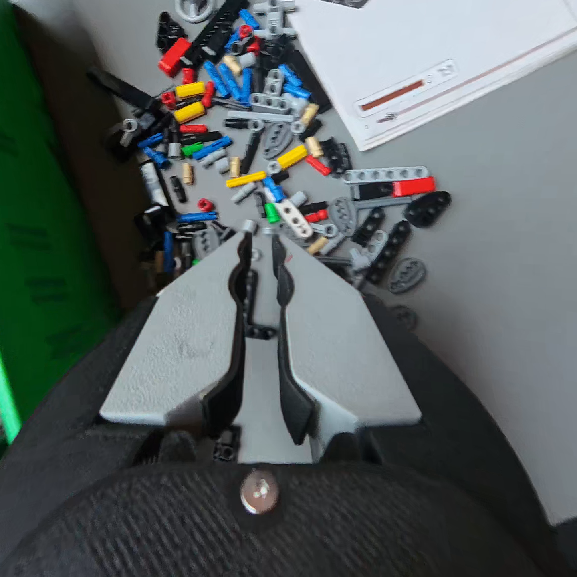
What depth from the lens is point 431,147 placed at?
0.189 meters

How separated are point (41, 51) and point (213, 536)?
10.87 inches

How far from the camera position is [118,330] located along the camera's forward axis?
3.21 inches

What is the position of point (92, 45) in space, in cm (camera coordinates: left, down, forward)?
(12.5, -15.6, 18.5)

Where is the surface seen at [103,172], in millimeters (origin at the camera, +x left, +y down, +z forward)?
(116, -73, 188)

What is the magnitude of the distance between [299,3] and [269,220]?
13.4 centimetres

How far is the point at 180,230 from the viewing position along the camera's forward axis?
18.6 centimetres

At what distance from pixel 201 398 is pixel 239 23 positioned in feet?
0.718

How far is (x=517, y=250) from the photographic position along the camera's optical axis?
7.56 inches

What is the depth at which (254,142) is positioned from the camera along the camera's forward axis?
184 millimetres

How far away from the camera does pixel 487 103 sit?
0.188 meters

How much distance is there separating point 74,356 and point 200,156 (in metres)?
0.126

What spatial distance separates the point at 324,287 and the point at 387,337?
24mm

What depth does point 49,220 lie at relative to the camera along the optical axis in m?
0.145

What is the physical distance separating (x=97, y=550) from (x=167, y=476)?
1.2 centimetres

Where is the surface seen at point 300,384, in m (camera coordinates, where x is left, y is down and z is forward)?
(-0.002, 0.020, 0.073)

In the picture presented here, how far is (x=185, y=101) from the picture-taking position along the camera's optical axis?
7.22 inches

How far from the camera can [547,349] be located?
0.195 meters
